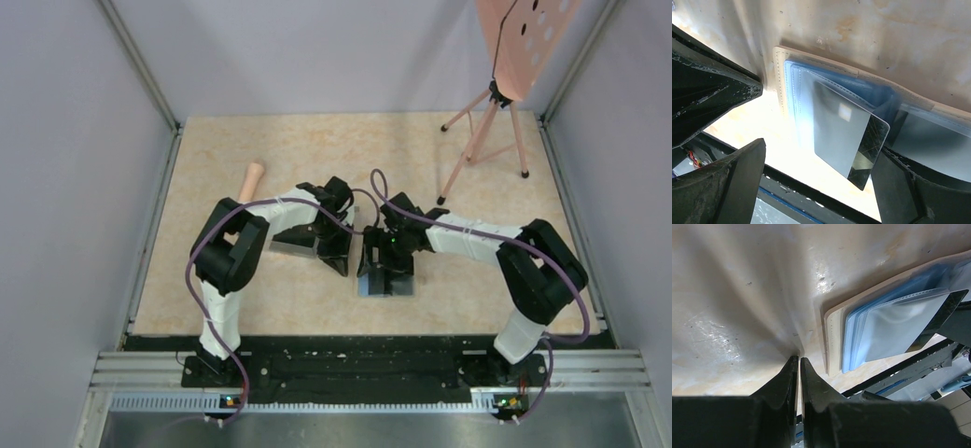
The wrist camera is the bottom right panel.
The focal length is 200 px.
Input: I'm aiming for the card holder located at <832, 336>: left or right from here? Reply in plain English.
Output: To center on the card holder located at <832, 336>, the arm must translate right.
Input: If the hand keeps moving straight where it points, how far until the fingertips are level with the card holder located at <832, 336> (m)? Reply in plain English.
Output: Looking down the gripper's axis, the fingertips are behind the card holder located at <832, 336> by 0.007 m.
